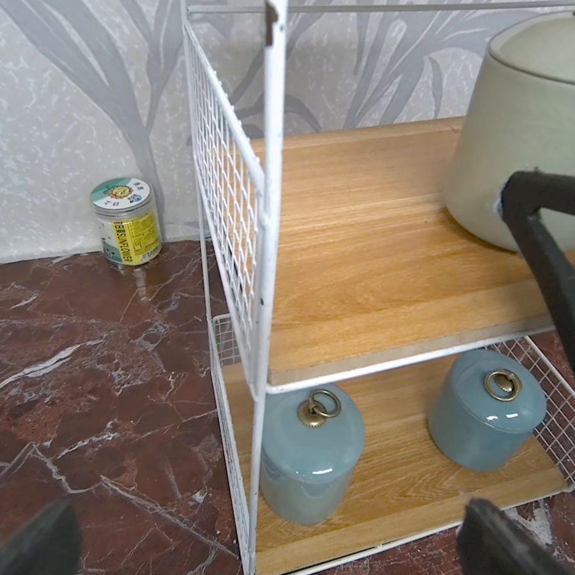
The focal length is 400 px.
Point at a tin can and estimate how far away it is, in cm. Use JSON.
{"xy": [123, 196], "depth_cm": 52.9}
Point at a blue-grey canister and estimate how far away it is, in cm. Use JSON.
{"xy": [487, 413], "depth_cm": 32.1}
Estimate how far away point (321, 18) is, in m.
0.510
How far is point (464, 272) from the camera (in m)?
0.190
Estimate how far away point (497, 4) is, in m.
0.554
